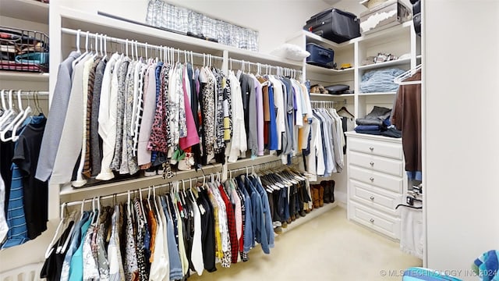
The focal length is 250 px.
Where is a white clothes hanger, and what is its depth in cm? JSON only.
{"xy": [57, 231], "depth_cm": 156.2}
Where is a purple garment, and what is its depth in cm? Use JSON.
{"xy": [260, 115], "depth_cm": 211.8}
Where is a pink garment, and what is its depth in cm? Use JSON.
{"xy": [189, 124], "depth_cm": 169.2}
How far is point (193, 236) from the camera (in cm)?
185.3
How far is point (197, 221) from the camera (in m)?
1.86
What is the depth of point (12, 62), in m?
1.46
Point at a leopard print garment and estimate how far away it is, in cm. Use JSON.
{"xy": [120, 113], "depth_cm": 154.3}
